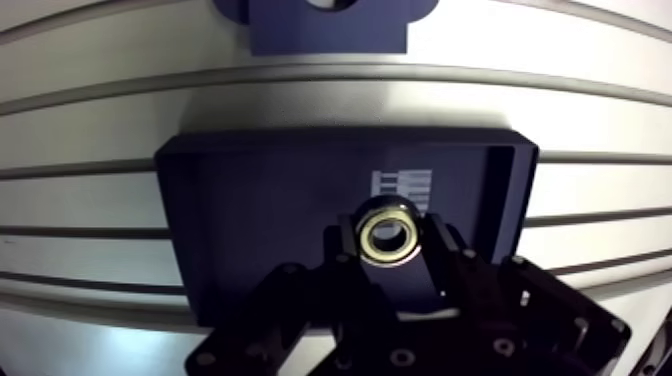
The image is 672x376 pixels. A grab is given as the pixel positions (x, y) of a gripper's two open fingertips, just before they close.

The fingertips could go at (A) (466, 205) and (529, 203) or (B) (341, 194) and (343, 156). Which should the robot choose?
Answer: A

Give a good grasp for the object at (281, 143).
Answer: [[351, 109], [352, 158]]

